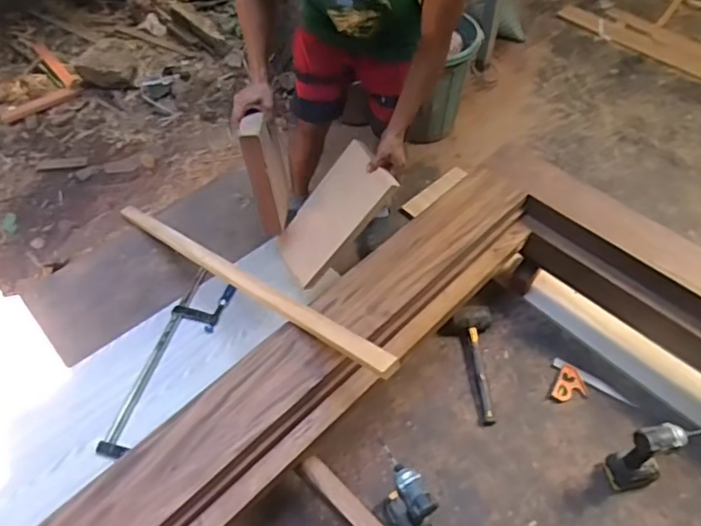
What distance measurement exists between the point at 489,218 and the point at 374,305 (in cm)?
44.6

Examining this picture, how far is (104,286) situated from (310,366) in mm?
960

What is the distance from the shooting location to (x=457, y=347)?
1755 millimetres

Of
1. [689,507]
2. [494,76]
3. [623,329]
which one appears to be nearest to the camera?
[689,507]

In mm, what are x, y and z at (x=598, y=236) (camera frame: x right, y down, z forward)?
(689, -73, 1602)

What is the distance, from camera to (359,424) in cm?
158.7

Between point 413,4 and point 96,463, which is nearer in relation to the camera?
point 413,4

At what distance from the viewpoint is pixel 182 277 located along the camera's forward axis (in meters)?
1.913

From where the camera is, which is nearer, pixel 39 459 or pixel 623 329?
pixel 39 459

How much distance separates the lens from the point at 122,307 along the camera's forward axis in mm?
1862

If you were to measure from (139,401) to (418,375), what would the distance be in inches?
31.56

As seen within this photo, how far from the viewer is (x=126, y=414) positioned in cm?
161.9

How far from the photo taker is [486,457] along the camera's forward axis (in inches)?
59.78

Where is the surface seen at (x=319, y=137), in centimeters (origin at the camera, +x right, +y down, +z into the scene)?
(-9.7, -38.9, 178.6)

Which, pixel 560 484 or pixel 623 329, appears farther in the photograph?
pixel 623 329

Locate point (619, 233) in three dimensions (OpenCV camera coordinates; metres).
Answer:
(0.748, -0.082, 1.600)

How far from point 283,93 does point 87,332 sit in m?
1.402

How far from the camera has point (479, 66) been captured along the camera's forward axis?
2.661 m

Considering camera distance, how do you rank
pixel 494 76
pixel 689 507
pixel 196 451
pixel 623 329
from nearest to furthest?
pixel 196 451
pixel 689 507
pixel 623 329
pixel 494 76

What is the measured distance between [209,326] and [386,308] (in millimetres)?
679

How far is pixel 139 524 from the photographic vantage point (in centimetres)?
112.5

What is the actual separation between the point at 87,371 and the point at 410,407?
0.961 metres

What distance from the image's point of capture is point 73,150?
2.647m
